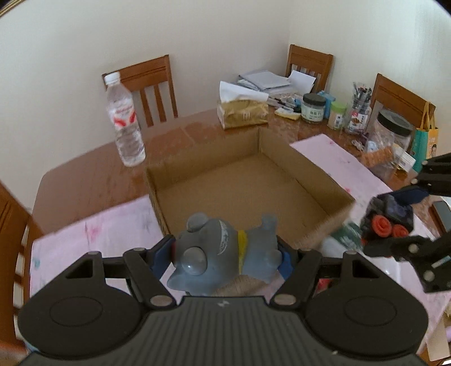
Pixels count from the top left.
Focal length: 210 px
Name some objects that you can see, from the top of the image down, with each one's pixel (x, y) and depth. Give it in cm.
- wooden chair: [317, 64], 110.9 cm
- wooden chair: [153, 72], 99.1 cm
- white paper stack: [266, 81], 116.9 cm
- clear jar with black lid: [313, 105], 53.0 cm
- clear plastic water bottle: [121, 110], 37.6 cm
- small jar with green lid: [338, 110], 50.7 cm
- yellow sponge: [281, 112], 61.2 cm
- tissue pack: [233, 114], 53.4 cm
- glass jar with pens: [356, 118], 48.9 cm
- clear jar with black lid: [390, 133], 32.3 cm
- open cardboard box: [237, 179], 40.0 cm

